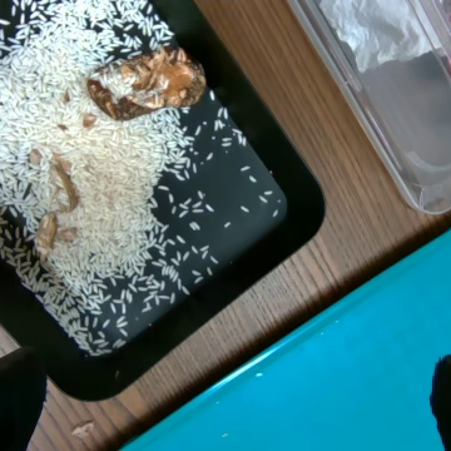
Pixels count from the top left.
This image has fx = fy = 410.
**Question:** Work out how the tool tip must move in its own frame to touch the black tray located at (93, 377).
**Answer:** 8.8 cm to the left / 11.5 cm down / 10.6 cm forward.

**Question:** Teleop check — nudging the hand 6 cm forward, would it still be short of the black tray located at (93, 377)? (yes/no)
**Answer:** yes

